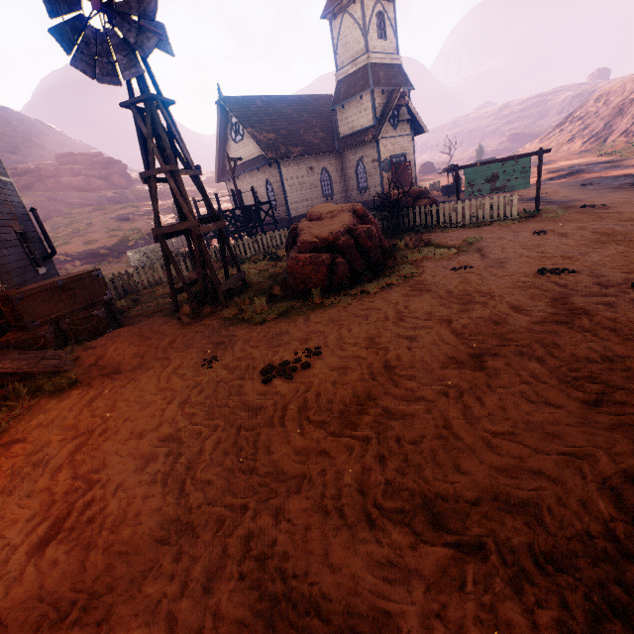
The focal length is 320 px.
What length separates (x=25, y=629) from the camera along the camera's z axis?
2369 millimetres

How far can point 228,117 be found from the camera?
2553 cm

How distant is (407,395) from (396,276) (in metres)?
4.95

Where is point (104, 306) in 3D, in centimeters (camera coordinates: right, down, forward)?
(-587, -29, 875)

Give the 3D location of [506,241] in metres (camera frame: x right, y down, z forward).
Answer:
(5.86, -2.34, 9.80)

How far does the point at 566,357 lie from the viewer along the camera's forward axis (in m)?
4.05

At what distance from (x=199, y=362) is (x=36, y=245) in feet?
36.3

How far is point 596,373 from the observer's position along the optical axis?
3711 mm

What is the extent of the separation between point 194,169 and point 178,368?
563 centimetres

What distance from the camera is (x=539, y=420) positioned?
10.6 feet

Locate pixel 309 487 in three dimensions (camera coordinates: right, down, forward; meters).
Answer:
(-0.07, 1.63, 3.03)

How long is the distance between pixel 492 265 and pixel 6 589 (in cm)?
948

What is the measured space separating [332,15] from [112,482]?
29.2 m

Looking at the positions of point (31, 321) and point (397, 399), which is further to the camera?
point (31, 321)

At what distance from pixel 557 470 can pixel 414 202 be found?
46.0ft

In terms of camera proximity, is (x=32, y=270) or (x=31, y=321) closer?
(x=31, y=321)

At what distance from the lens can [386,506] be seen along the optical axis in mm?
2705

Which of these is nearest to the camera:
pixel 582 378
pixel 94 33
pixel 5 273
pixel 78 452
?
pixel 582 378

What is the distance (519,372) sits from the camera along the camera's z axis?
3973 millimetres

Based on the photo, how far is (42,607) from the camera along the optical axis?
2469 mm

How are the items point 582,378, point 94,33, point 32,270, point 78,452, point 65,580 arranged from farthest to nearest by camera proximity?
1. point 32,270
2. point 94,33
3. point 78,452
4. point 582,378
5. point 65,580

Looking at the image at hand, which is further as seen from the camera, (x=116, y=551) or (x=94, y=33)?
(x=94, y=33)

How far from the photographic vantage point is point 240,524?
282cm
